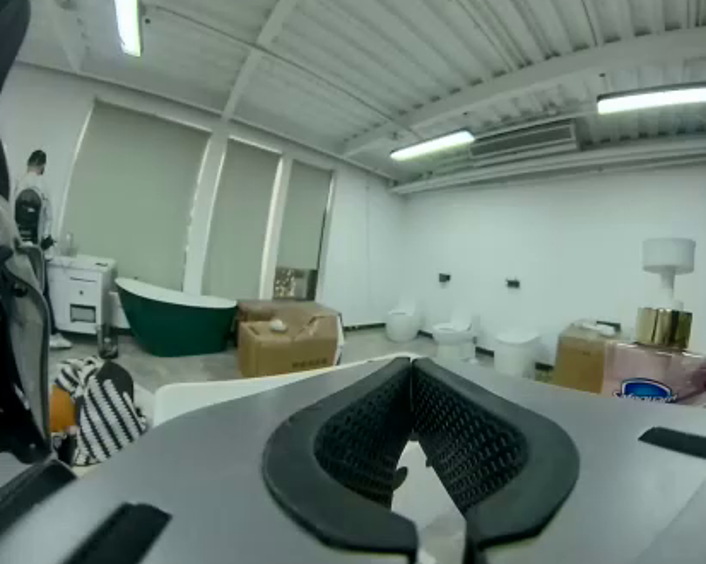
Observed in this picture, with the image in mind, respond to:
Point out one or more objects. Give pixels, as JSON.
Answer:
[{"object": "bottle", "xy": [665, 352]}]

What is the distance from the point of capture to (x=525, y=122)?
1.92 m

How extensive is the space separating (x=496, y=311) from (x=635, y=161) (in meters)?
2.62

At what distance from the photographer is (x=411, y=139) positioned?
3.06 meters

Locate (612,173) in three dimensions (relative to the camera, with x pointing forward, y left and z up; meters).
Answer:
(1.905, -3.017, 1.172)

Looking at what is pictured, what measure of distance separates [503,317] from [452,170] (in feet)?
7.51

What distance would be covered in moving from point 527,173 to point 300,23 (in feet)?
10.46

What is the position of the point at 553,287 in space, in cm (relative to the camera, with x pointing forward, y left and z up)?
(260.9, -242.0, -16.2)

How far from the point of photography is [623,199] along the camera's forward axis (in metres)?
1.86

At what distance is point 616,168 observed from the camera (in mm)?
1819

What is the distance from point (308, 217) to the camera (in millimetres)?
3857

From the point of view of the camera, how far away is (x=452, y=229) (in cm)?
382.1

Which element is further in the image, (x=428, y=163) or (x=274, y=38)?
(x=428, y=163)

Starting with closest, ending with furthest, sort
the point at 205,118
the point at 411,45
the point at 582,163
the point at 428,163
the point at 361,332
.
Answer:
the point at 411,45, the point at 582,163, the point at 205,118, the point at 428,163, the point at 361,332

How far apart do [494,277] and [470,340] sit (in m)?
0.94

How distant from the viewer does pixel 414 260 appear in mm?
4449

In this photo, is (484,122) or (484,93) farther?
(484,122)

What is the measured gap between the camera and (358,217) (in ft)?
13.82
